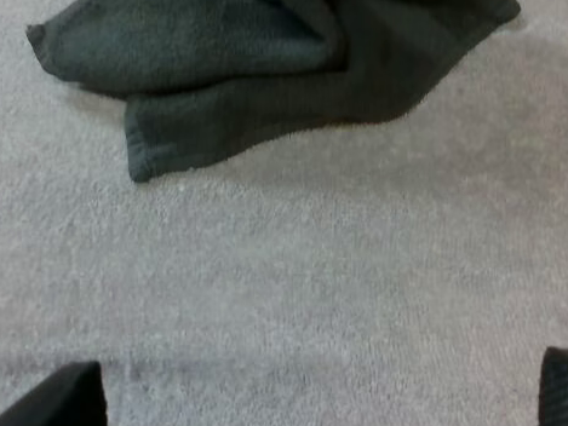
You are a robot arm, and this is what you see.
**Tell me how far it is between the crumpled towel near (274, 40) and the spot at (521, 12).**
Roughly 16.0 cm.

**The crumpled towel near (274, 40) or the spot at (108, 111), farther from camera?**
The spot at (108, 111).

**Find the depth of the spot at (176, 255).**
Roughly 38.3 cm.

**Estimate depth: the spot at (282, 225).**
Roughly 38.3 cm.

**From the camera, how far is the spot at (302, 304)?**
Roughly 35.1 cm.

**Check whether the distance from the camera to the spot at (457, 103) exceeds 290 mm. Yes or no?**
Yes.

